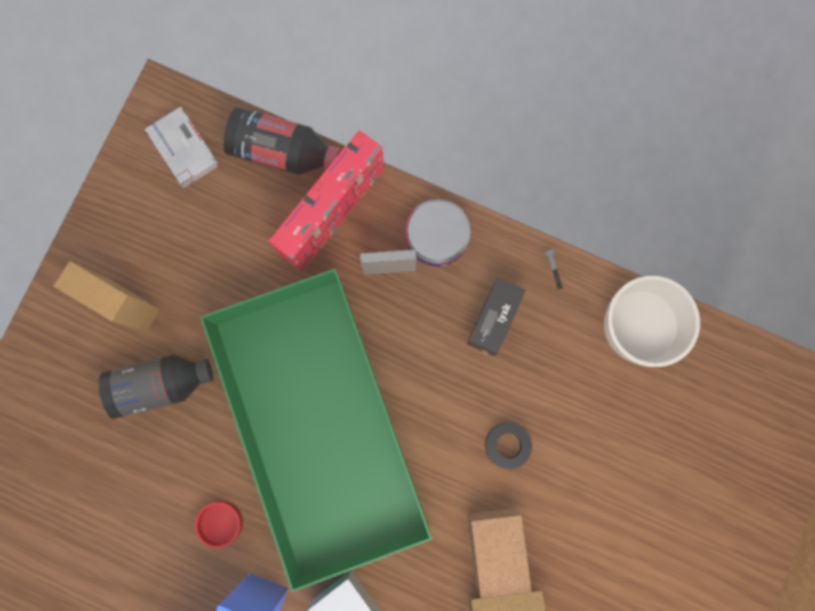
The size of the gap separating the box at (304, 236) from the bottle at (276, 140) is 0.8 cm.
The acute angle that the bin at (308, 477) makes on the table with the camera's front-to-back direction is 21 deg.
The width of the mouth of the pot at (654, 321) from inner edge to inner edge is 10.6 cm.
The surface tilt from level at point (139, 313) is 90 deg.
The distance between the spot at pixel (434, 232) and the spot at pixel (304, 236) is 17.3 cm.
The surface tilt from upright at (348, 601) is 90 deg.
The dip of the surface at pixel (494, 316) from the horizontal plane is 0 deg.
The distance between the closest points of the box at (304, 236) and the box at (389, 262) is 6.0 cm.
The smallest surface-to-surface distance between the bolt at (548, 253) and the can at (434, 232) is 10.1 cm.
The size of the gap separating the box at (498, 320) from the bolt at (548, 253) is 4.8 cm.
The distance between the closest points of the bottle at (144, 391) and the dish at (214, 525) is 13.3 cm.
